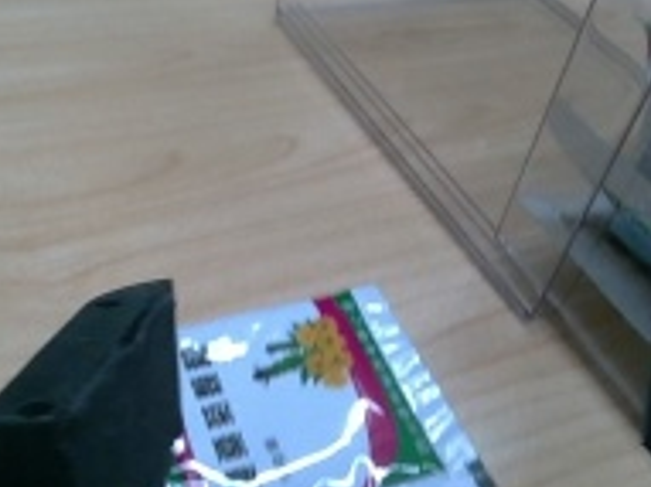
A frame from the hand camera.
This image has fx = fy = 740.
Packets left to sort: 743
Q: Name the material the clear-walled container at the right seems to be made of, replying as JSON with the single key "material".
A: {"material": "clear plastic"}
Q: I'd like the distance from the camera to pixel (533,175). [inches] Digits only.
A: 8.0
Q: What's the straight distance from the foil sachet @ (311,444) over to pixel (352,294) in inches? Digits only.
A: 2.1
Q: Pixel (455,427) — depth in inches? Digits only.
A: 7.5
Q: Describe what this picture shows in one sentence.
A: A shiny packet with a yellow and green plant design lies on a light wood-grain surface, with a dark gripper part at the left and a clear-walled container at the right.
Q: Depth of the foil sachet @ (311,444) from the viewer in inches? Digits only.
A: 7.1
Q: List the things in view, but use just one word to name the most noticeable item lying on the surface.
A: Packet
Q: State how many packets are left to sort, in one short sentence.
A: There are 743 packets left to sort.
